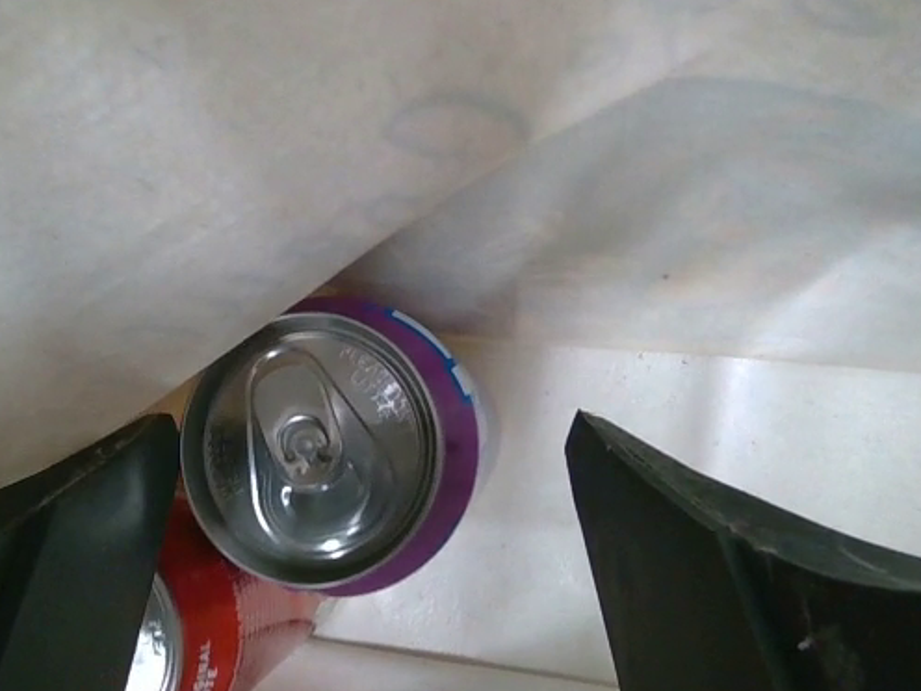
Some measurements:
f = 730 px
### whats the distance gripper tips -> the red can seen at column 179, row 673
Around 66 millimetres to the red can seen at column 179, row 673.

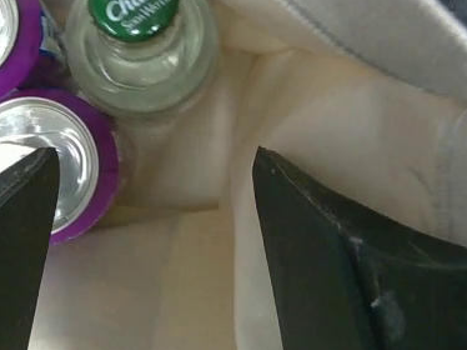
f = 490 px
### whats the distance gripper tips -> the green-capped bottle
Around 47 millimetres to the green-capped bottle.

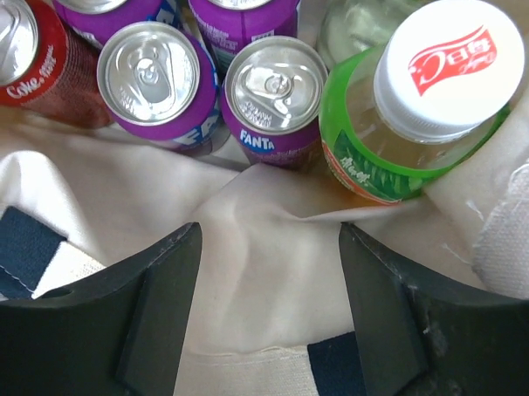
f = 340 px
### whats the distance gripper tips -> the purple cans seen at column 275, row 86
Around 76 millimetres to the purple cans seen at column 275, row 86.

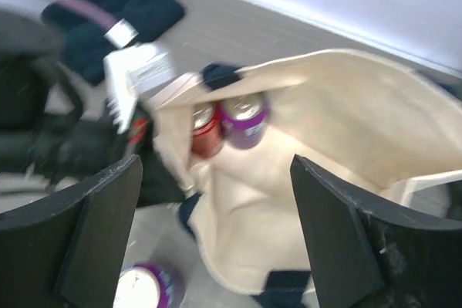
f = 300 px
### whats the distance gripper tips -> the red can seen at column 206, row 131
Around 250 millimetres to the red can seen at column 206, row 131.

